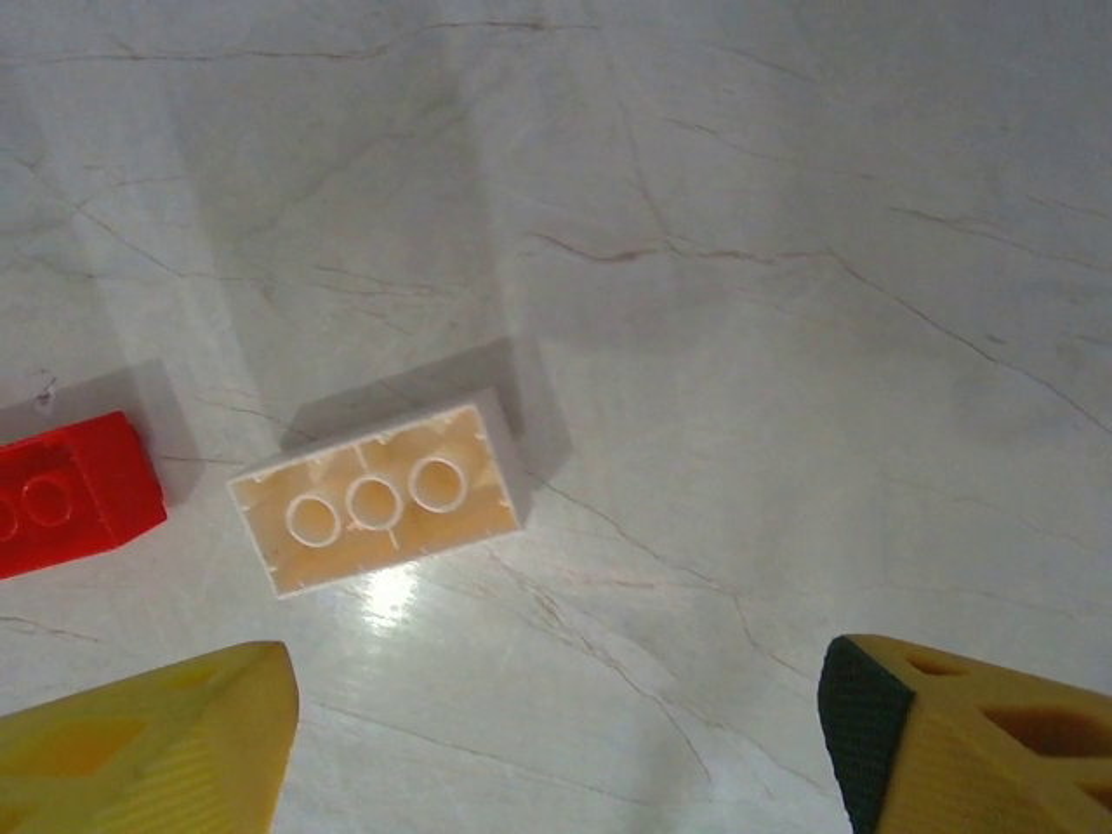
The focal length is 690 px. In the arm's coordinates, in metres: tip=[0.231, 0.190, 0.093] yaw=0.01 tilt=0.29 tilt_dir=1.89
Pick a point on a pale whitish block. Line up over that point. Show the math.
Pale whitish block: pixel (430, 482)
Spot straight below the gripper: (586, 499)
Offset right in the image ≈ -0.034 m
Offset up in the image ≈ 0.010 m
Image right, in the arm's axes = (cos(yaw), sin(yaw)) = (cos(0.01), sin(0.01)) = (1.000, 0.010)
Image up, in the arm's axes = (-sin(yaw), cos(yaw)) = (-0.010, 1.000)
Move = offset right × image right + offset up × image up = -0.034 × (1.000, 0.010) + 0.010 × (-0.010, 1.000) = (-0.034, 0.010) m
Goal = tip + move = (0.231, 0.190) + (-0.034, 0.010) = (0.197, 0.200) m
Length of the move = √((-0.034)² + 0.010²) = 0.035 m
Lined up already (within 0.02 m)? 0.035 ≥ 0.02, so no
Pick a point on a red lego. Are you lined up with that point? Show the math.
Red lego: pixel (79, 485)
Spot straight below the gripper: (586, 499)
Offset right in the image ≈ -0.123 m
Offset up in the image ≈ 0.007 m
Image right, in the arm's axes = (cos(yaw), sin(yaw)) = (cos(0.01), sin(0.01)) = (1.000, 0.010)
Image up, in the arm's axes = (-sin(yaw), cos(yaw)) = (-0.010, 1.000)
Move = offset right × image right + offset up × image up = -0.123 × (1.000, 0.010) + 0.007 × (-0.010, 1.000) = (-0.123, 0.006) m
Goal = tip + move = (0.231, 0.190) + (-0.123, 0.006) = (0.108, 0.196) m
Length of the move = √((-0.123)² + 0.006²) = 0.123 m
Lined up (within 0.02 m)? 0.123 ≥ 0.02, so no
